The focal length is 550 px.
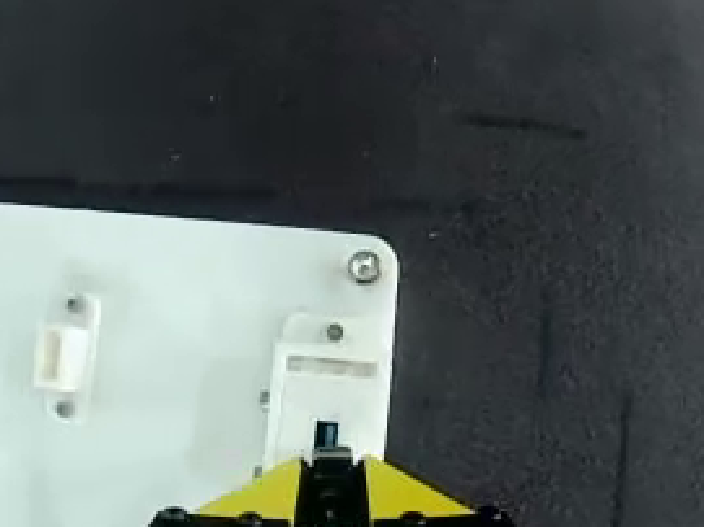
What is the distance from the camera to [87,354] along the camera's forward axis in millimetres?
148

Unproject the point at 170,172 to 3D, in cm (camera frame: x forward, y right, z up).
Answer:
(16.9, -5.8, 2.9)

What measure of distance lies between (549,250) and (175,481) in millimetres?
136

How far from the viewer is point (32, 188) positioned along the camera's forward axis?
0.542ft

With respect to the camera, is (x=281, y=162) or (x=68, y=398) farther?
(x=281, y=162)

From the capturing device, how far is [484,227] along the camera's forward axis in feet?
0.56

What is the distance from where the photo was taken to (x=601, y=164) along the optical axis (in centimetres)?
17.7

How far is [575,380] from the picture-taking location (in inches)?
6.43

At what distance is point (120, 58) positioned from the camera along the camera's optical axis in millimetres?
175

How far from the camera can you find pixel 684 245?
0.17m

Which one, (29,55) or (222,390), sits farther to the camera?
(29,55)

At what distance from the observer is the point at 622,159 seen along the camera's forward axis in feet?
0.58

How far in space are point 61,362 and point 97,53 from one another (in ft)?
0.37

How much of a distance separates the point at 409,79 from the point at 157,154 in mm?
88

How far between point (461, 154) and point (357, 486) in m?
0.12

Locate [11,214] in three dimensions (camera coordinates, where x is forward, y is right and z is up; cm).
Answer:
(15.6, -11.2, 1.6)

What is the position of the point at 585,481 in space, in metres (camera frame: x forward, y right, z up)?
(0.157, 0.076, -0.071)

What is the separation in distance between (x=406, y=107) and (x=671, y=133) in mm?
105

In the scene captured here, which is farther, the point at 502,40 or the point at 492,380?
the point at 502,40

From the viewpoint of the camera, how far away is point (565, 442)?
0.523 ft

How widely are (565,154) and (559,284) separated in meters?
0.05
